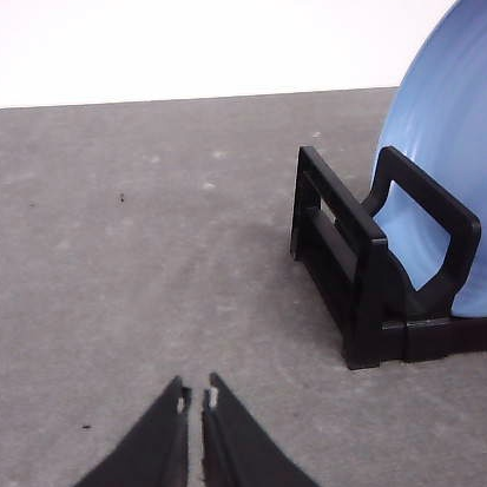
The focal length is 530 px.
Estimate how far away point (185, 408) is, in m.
0.106
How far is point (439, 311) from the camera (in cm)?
27.9
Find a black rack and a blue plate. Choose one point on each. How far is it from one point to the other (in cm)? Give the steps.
Black rack: at (388, 320), depth ≈ 28.5 cm
Blue plate: at (472, 116), depth ≈ 33.2 cm
Offset in the image plane ≈ 13.9 cm
Depth offset = 33.2 - 28.5 = 4.7 cm
Distance = sqrt(offset in the image plane^2 + depth offset^2) = sqrt(13.9^2 + 4.7^2) = 14.7 cm
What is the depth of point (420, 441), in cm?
24.5
